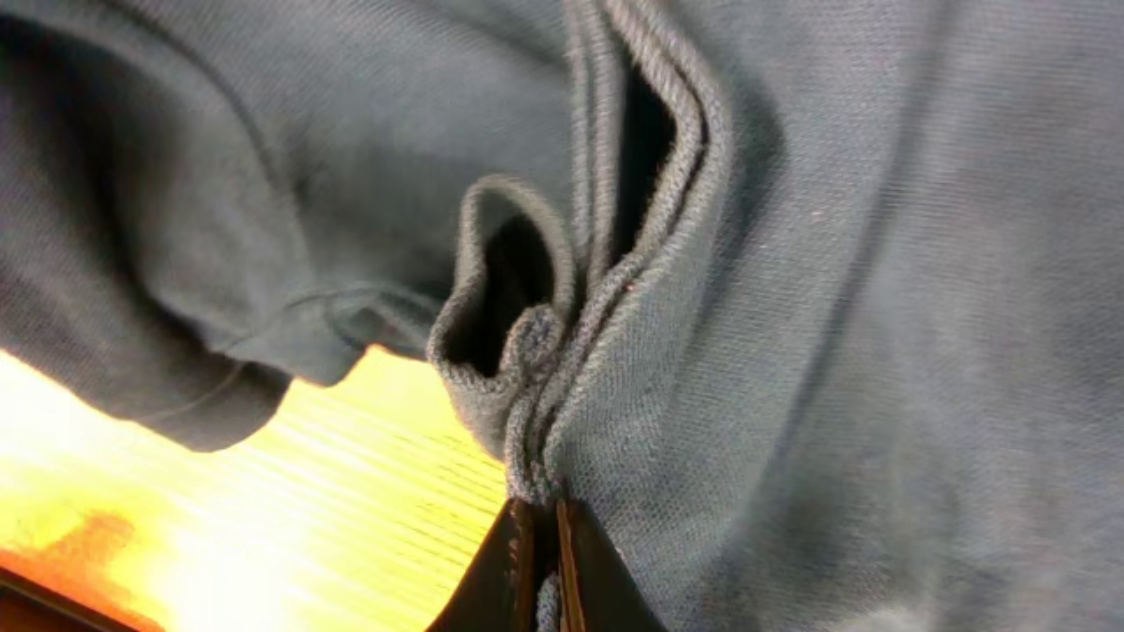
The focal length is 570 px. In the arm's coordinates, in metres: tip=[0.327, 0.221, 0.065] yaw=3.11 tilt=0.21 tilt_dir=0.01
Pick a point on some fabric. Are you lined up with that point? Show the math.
Fabric: at (750, 209)
Where the gripper would land: (615, 326)
Error right in the image ≈ 0.032 m
Error up in the image ≈ 0.038 m
Image right, in the arm's axes = (cos(yaw), sin(yaw)) = (cos(3.11), sin(3.11)) = (-1.000, 0.032)
Image up, in the arm's axes = (-sin(yaw), cos(yaw)) = (-0.032, -1.000)
Move = error right · image right + error up · image up = 0.032 · (-1.000, 0.032) + 0.038 · (-0.032, -1.000) = (-0.033, -0.037) m
Goal = tip + move = (0.327, 0.221) + (-0.033, -0.037) = (0.294, 0.184) m
Distance to move = √((-0.033)² + (-0.037)²) = 0.050 m
Lined up (within 0.02 m)? 0.050 ≥ 0.02, so no
